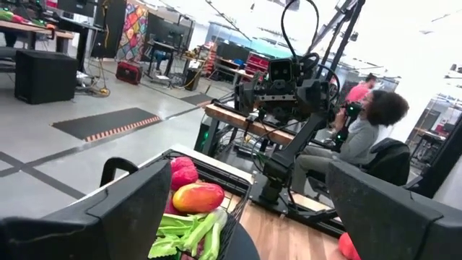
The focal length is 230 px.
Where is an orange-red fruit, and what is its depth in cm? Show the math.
Location: (199, 197)
Opposite edges: (173, 197), (223, 197)
Span in pixels = 223 - 173 = 50 px
True span ≈ 10.5 cm
Distance from the camera = focal length * true span / span in pixels = 230 * 10.5 / 50 = 48.3 cm
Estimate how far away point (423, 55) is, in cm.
436.0
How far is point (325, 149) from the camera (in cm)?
173.9
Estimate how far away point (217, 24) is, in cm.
540.0
